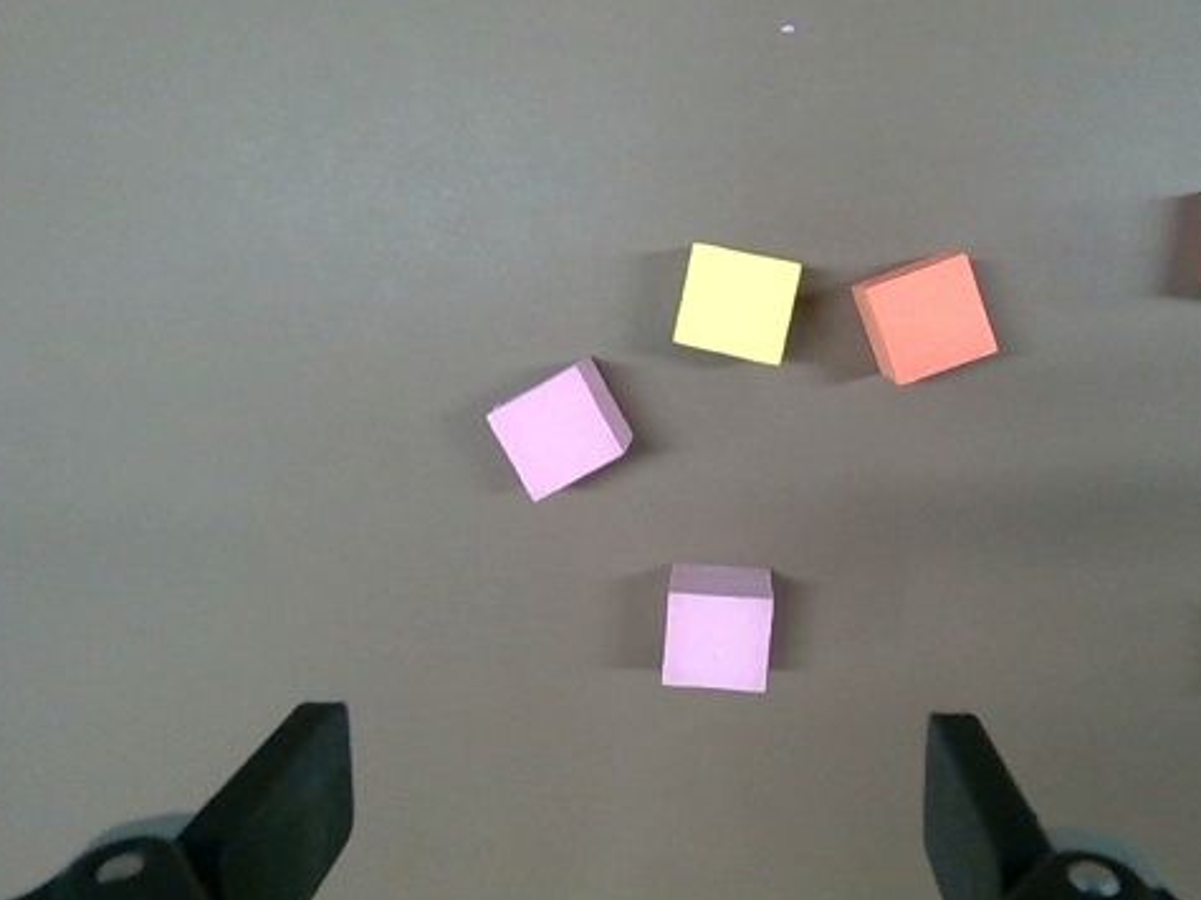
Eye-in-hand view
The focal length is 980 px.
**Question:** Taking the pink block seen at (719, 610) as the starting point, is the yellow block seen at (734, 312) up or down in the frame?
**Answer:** up

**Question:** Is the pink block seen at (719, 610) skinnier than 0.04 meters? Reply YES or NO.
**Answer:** NO.

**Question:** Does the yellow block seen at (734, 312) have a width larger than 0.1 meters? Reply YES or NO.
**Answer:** NO.

